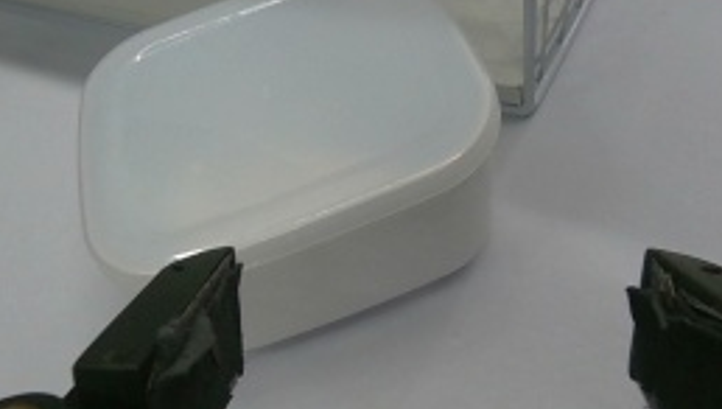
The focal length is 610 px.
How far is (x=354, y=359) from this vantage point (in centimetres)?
20.4

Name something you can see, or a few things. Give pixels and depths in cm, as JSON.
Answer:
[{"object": "container", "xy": [281, 158], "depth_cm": 17.8}]

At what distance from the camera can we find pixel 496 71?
24.8cm

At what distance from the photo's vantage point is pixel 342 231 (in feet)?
0.550

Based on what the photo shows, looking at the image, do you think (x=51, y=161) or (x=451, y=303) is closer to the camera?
(x=451, y=303)

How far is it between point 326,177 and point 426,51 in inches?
2.14

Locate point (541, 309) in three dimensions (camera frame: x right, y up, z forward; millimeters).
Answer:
(61, -35, 200)

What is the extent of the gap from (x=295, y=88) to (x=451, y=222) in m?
0.064

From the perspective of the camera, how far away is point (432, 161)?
16.5 centimetres

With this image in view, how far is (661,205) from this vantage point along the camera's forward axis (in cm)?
21.3

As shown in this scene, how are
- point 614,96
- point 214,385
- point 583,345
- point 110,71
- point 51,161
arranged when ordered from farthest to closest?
point 51,161, point 614,96, point 110,71, point 583,345, point 214,385

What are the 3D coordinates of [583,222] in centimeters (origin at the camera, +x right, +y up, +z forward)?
(8.0, -0.7, 21.6)

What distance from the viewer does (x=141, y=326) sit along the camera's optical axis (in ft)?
0.250

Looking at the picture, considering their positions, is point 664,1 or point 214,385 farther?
point 664,1

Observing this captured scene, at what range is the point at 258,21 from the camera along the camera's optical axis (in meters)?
0.219

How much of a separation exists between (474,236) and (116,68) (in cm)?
13.7

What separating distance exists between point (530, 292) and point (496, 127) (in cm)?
6.4

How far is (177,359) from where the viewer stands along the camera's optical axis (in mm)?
75
